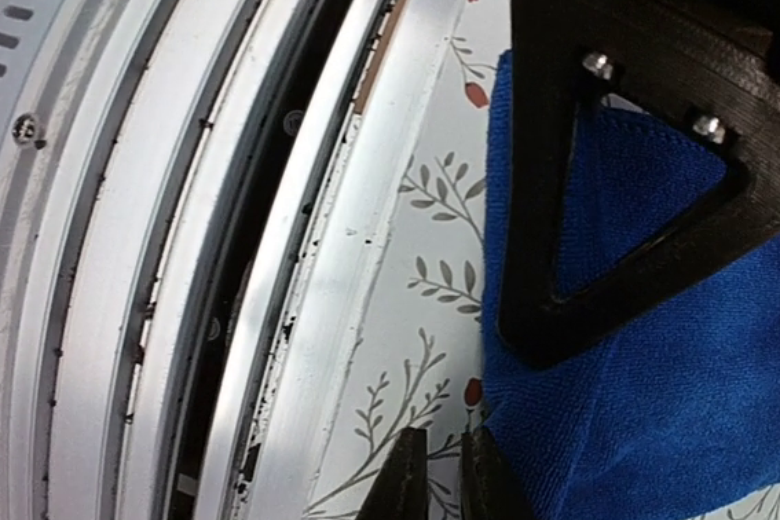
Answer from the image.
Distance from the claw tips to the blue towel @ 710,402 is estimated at 3.8 inches.
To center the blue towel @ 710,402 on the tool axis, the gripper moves 3.5 inches to the right and 1.0 inches down.
